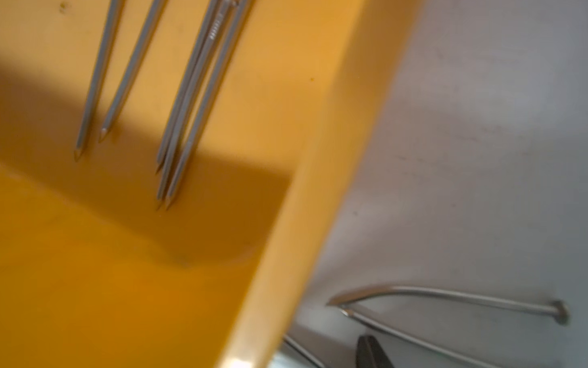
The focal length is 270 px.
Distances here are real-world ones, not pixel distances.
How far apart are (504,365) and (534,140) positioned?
0.067 m

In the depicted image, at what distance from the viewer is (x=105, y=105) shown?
110mm

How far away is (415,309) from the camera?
0.282 feet

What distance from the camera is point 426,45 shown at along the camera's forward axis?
0.269 feet

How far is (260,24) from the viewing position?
0.095m

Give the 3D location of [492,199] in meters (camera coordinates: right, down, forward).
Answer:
(0.061, 0.004, 0.080)

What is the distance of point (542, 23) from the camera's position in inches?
2.97

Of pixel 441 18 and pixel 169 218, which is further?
pixel 169 218

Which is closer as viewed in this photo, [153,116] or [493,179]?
[493,179]

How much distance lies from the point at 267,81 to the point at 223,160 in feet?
0.099

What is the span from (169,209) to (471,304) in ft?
0.359

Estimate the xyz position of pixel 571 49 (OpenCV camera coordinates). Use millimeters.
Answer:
(79, -36, 74)

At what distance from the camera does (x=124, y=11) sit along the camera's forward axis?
0.106 m

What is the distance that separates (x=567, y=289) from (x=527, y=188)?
31 mm

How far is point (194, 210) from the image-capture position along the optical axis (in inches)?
4.04

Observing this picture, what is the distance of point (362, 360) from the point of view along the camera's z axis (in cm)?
8.4

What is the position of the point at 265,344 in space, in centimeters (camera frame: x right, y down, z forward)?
(-0.8, 4.6, 8.2)

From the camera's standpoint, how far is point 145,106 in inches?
4.18

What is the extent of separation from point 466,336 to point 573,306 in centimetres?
3.2

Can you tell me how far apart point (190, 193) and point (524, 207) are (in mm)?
111
